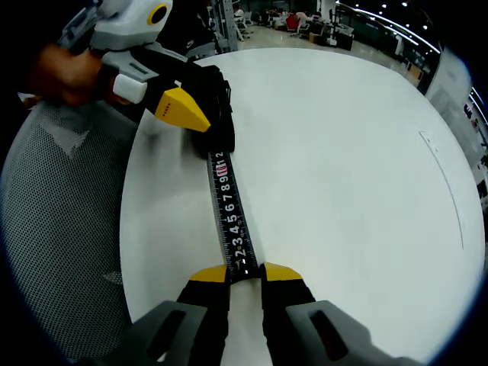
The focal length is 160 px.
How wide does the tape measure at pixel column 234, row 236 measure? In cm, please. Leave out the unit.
2.4
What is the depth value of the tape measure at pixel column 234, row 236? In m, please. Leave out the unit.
0.125
